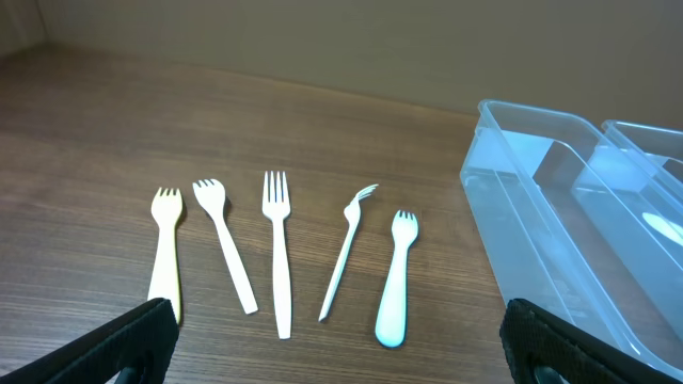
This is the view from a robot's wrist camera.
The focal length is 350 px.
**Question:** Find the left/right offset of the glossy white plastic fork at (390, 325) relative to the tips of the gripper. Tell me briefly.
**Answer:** 3.7 cm right to line up with the glossy white plastic fork at (390, 325).

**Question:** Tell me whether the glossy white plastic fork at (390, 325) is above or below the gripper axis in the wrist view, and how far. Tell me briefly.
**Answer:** Moving 13.2 cm down aligns it.

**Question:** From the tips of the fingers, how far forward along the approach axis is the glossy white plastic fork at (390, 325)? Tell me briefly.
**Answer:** About 11.9 cm along the axis.

